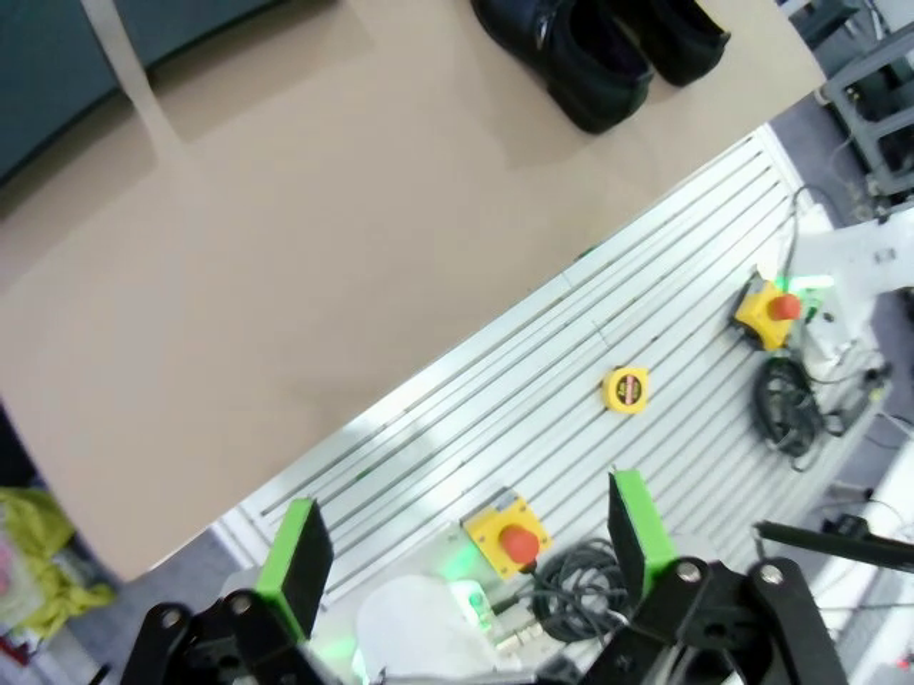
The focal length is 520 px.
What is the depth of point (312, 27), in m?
0.450
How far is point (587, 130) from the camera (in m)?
0.499
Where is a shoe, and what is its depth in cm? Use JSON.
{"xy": [594, 72], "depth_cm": 43.4}
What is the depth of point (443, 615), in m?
0.483
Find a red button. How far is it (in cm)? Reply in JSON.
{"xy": [519, 543], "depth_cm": 51.7}
